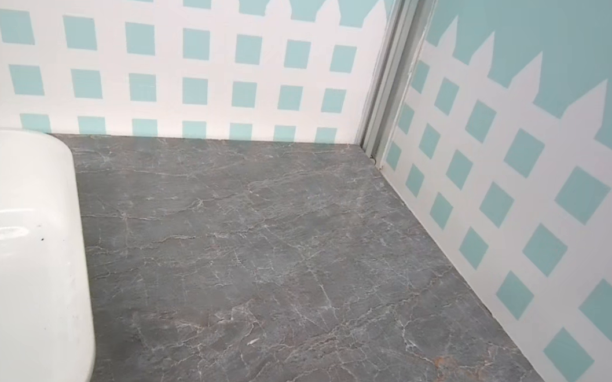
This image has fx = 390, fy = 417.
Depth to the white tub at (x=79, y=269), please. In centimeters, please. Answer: 17.8 centimeters
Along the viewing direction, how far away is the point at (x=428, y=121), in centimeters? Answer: 47.7 centimeters
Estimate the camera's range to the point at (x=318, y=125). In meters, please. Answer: 0.544 meters
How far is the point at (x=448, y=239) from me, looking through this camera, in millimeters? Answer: 439 millimeters
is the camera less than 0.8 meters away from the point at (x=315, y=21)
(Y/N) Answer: Y
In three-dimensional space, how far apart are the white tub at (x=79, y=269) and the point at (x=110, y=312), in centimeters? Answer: 7.3 centimeters
